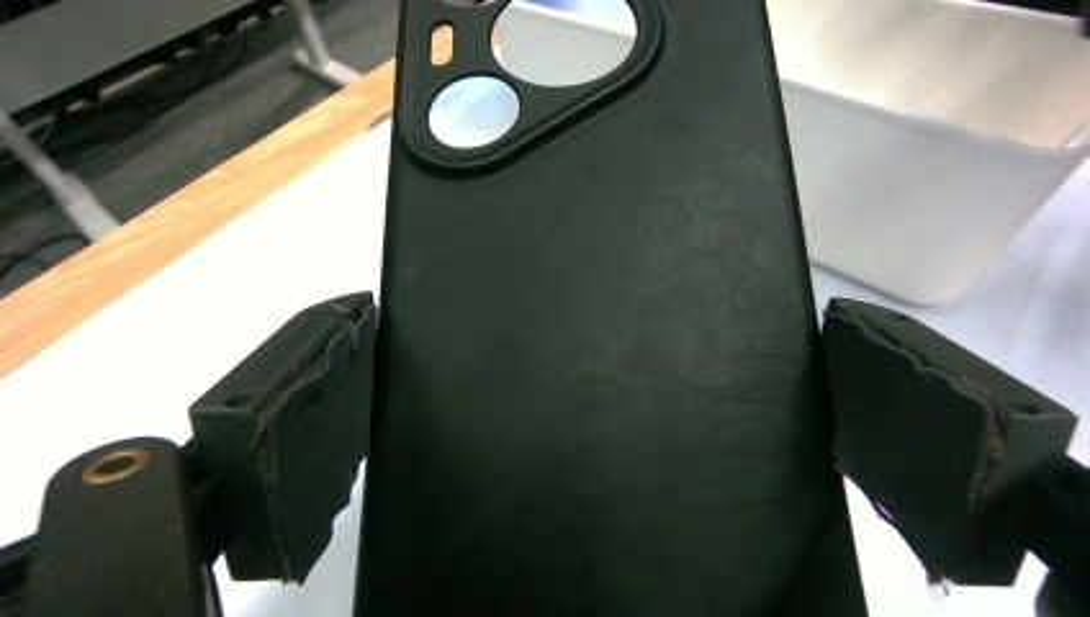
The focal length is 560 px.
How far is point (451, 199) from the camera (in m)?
0.10
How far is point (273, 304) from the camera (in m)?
0.30
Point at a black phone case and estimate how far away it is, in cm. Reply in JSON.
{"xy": [602, 482], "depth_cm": 8.5}
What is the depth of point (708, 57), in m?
0.10
